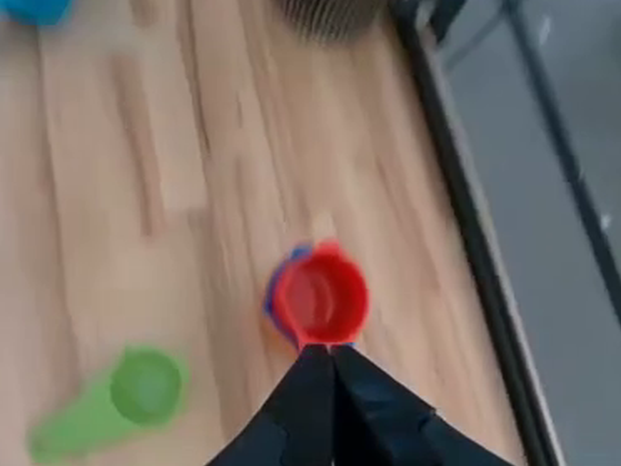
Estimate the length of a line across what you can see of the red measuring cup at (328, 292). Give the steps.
Physical span ~ 8.3 cm
Edge pixels: (266, 303), (365, 287)
Span in pixels = sqrt((365 - 266)**2 + (303 - 287)**2) = 100 px
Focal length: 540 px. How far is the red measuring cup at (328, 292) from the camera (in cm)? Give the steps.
Distance from the camera = focal length * physical span / span in pixels = 540 * 8.3 / 100 = 44.8 cm
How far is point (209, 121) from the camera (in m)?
0.543
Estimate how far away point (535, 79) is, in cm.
189.9
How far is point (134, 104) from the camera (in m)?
0.530
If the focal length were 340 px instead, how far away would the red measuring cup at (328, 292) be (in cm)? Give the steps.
Distance from the camera = focal length * physical span / span in pixels = 340 * 8.3 / 100 = 28.2 cm
